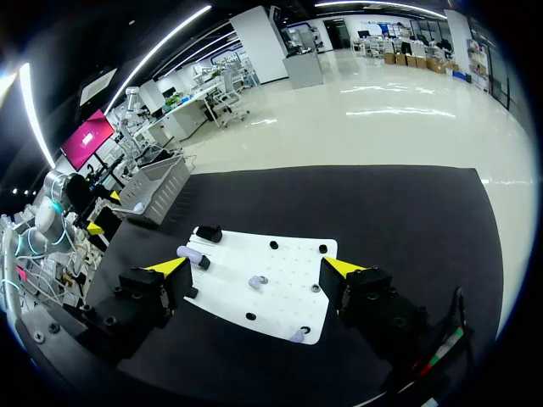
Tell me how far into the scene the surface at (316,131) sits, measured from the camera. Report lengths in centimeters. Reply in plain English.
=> The range from the camera to the surface at (316,131) is 181.8 centimeters.
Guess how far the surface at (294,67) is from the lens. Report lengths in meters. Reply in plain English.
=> The surface at (294,67) appears at a camera distance of 2.861 meters.
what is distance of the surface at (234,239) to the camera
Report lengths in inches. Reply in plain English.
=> The distance between the lens and the surface at (234,239) is 13.0 inches.
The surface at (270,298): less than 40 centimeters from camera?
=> Yes.
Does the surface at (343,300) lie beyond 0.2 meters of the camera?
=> No.
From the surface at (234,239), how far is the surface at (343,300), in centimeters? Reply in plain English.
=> From the surface at (234,239) to the surface at (343,300) it is 27.3 centimeters.
